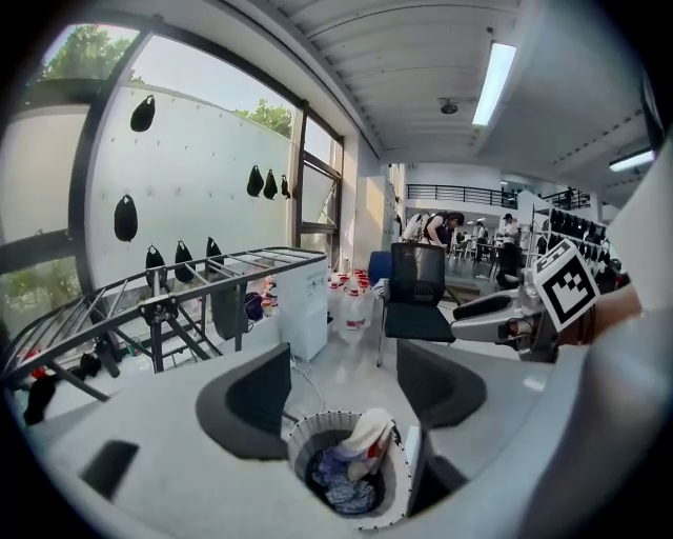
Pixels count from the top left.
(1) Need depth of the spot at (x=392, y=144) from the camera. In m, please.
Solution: 2.68
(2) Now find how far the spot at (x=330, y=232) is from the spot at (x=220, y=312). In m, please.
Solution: 1.80
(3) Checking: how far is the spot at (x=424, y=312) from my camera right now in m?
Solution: 1.18
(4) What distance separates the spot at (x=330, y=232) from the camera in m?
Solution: 2.34
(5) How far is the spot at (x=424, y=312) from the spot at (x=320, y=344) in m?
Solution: 0.92
